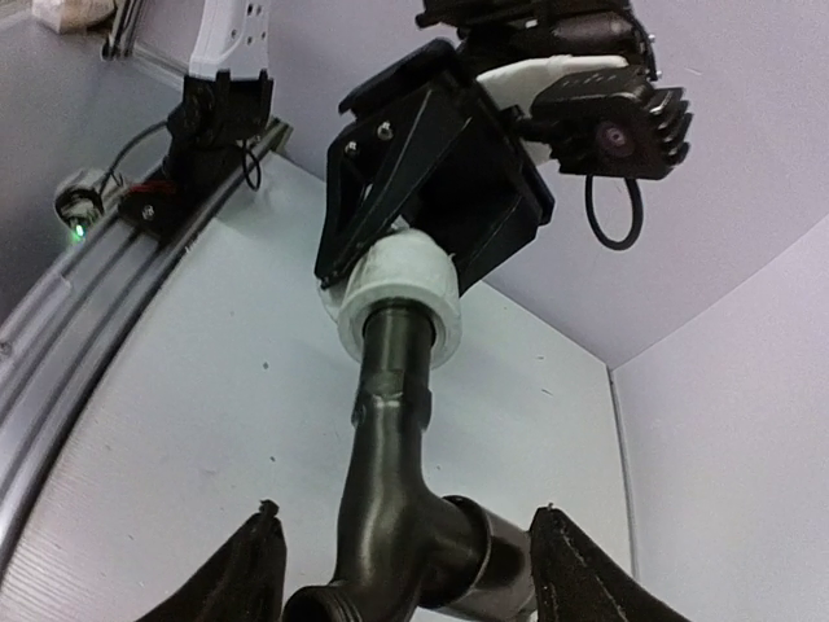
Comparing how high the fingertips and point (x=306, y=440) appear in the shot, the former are lower.
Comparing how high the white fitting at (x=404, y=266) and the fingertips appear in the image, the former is higher.
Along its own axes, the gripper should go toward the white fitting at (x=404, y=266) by 0.002 m left and 0.041 m up.
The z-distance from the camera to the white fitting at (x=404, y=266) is 0.133 m.
